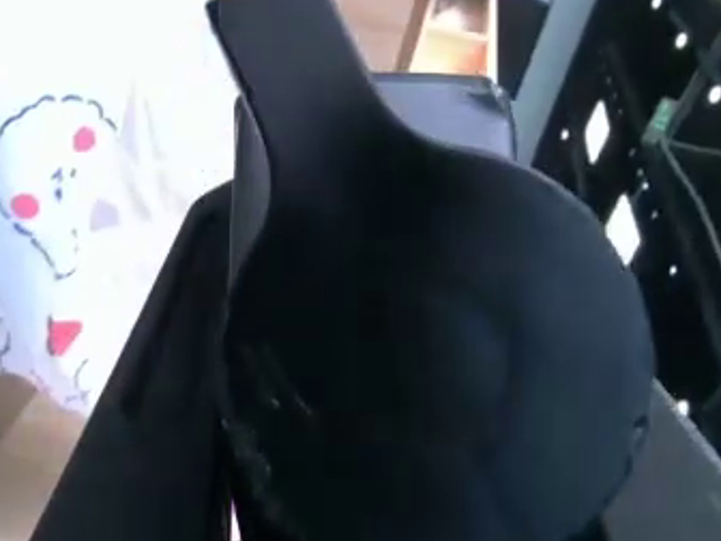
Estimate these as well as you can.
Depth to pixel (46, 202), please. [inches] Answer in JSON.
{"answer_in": 13.3}
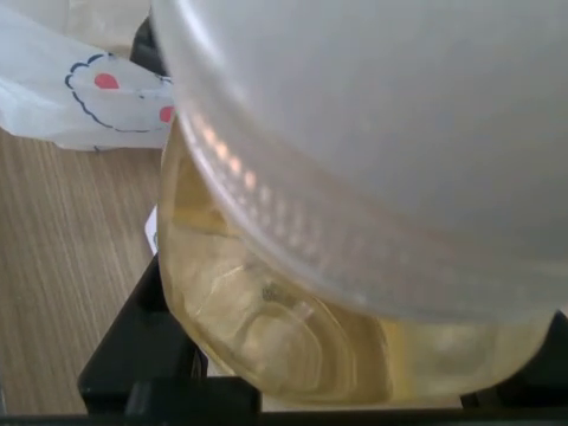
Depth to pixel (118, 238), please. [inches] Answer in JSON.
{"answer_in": 11.2}
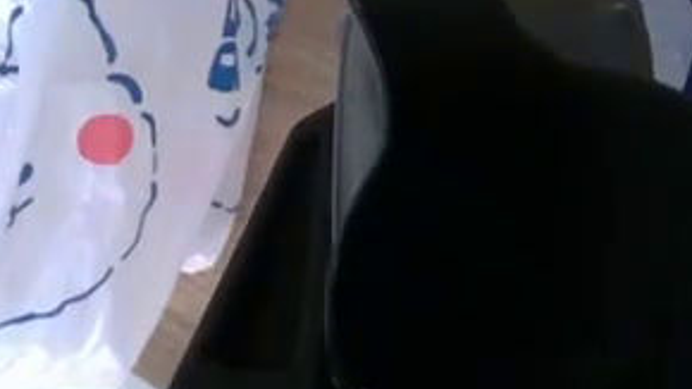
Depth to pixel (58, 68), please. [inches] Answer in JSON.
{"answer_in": 7.3}
